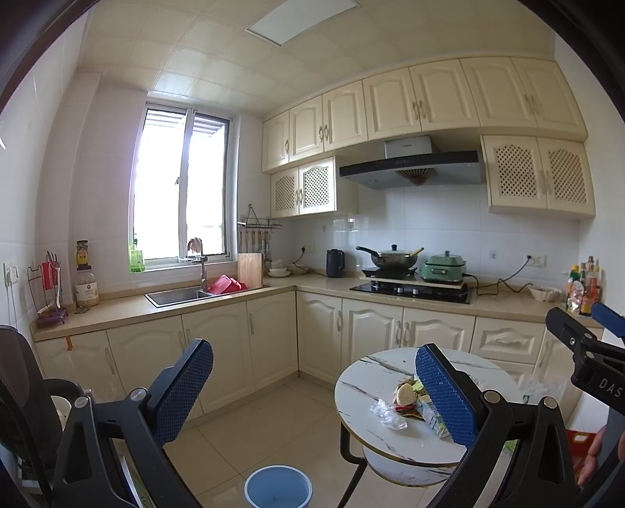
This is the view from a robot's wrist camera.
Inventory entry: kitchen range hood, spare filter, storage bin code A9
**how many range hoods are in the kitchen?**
There is one range hood.

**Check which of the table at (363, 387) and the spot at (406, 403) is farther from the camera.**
the table

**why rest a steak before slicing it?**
so it keeps its juices

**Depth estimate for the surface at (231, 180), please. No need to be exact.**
198cm

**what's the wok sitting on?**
the gas stove

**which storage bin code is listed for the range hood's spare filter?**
The storage bin code is A9.

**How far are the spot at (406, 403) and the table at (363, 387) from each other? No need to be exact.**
15cm

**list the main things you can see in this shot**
cabinets, sink, window, stove, wok, green pot, kettle, round table, blue bucket

